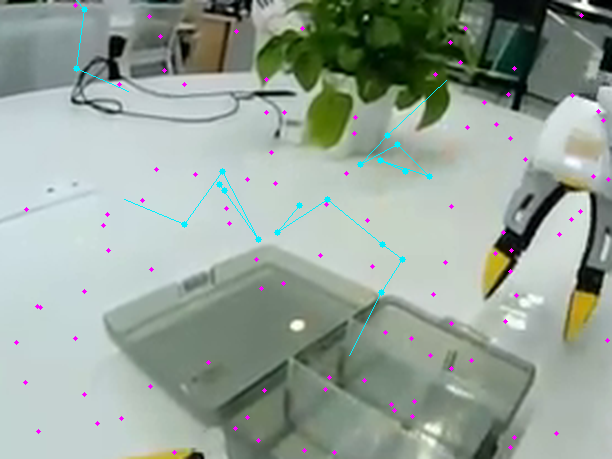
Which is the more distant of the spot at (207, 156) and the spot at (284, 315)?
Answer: the spot at (207, 156)
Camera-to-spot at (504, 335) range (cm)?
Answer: 36.1 centimeters
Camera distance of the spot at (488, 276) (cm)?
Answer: 37.2 centimeters
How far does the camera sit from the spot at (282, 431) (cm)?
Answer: 25.3 centimeters
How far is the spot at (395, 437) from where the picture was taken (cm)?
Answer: 24.9 centimeters
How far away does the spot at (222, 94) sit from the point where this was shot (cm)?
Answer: 104.9 centimeters
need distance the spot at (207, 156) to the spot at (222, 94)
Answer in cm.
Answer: 44.0 centimeters
